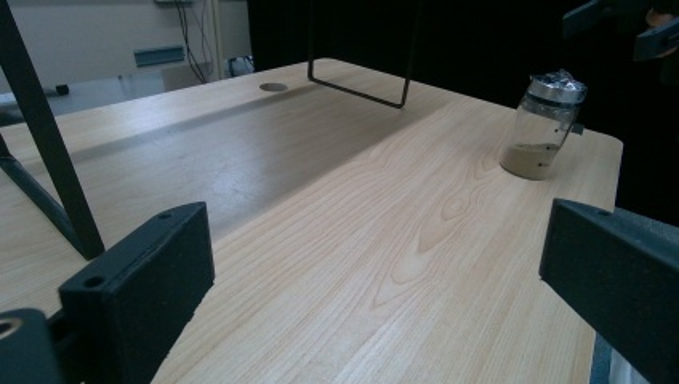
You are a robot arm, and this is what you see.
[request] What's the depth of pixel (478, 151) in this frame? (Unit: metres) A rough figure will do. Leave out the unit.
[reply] 0.51
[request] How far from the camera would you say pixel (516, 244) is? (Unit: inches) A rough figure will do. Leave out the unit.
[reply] 13
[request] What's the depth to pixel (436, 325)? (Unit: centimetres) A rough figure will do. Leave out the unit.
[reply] 25
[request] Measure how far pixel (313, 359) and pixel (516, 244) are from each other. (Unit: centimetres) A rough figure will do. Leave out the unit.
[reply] 23
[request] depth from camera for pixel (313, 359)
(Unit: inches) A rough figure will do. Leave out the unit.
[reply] 9
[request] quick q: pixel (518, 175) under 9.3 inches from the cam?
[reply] No.
